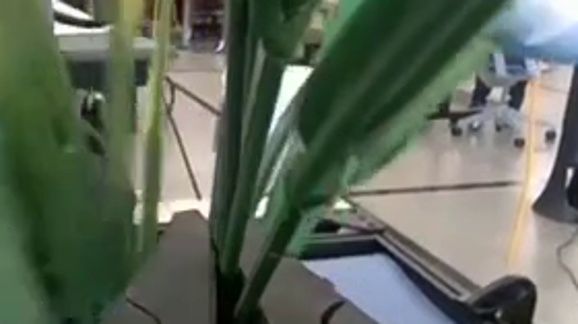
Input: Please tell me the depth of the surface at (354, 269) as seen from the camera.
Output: 26.0 inches
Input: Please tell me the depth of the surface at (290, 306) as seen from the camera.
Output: 3.0 inches
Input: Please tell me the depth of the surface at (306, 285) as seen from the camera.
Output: 3.1 inches
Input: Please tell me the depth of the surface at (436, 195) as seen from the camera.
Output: 140.7 inches
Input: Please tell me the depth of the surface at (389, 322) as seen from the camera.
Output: 22.7 inches
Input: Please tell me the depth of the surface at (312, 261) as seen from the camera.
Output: 26.4 inches
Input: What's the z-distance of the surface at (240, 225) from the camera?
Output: 3.5 inches
